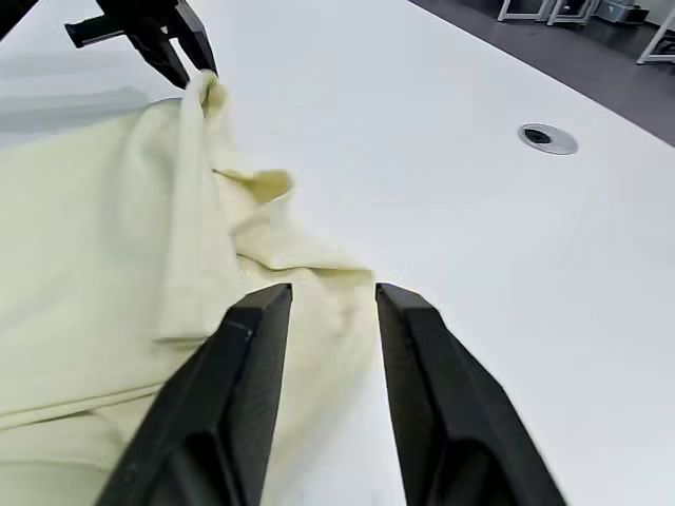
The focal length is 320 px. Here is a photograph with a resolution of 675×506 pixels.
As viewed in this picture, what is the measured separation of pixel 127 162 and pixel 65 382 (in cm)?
15.4

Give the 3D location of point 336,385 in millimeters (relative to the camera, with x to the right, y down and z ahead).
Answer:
(0, 51, 145)

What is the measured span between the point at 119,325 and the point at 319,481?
11.7 centimetres

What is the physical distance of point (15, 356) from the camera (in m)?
0.141

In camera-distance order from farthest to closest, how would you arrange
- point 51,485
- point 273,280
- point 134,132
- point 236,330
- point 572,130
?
1. point 572,130
2. point 134,132
3. point 273,280
4. point 51,485
5. point 236,330

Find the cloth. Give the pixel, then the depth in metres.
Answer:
(104, 263), 0.178 metres

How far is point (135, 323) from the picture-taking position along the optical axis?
0.157m

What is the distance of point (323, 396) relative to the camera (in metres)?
0.141

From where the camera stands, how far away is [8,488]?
0.111 meters

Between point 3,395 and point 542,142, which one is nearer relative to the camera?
point 3,395

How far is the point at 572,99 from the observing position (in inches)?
15.33

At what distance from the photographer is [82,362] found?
0.470 ft

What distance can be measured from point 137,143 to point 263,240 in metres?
0.133

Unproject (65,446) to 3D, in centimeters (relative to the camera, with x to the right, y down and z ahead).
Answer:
(-10.4, 6.7, 12.2)

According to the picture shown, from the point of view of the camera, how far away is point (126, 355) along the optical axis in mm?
147

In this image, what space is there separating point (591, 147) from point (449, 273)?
0.821ft

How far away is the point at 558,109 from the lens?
370 mm

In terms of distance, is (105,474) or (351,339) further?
(351,339)
